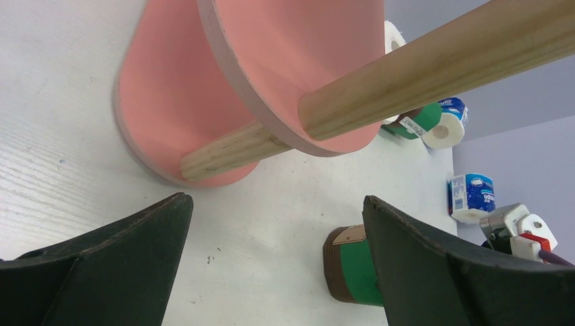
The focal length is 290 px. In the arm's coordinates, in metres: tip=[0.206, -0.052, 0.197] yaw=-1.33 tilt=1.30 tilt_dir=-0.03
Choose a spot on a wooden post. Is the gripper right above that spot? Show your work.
Wooden post: pixel (512, 35)
Where the gripper would land: (146, 226)
Offset right in the image: about 0.019 m
Offset up in the image: about 0.047 m
Image right, in the arm's axes = (cos(yaw), sin(yaw)) = (cos(-1.33), sin(-1.33)) = (0.238, -0.971)
Image up, in the arm's axes = (-sin(yaw), cos(yaw)) = (0.971, 0.238)
Move = offset right * image right + offset up * image up = 0.019 * (0.238, -0.971) + 0.047 * (0.971, 0.238) = (0.050, -0.007) m
New position = tip + move = (0.206, -0.052) + (0.050, -0.007) = (0.256, -0.059) m
Distance to move = sqrt(0.050^2 + (-0.007)^2) = 0.050 m
Lined up (within 0.02 m)? 0.050 >= 0.02, so no
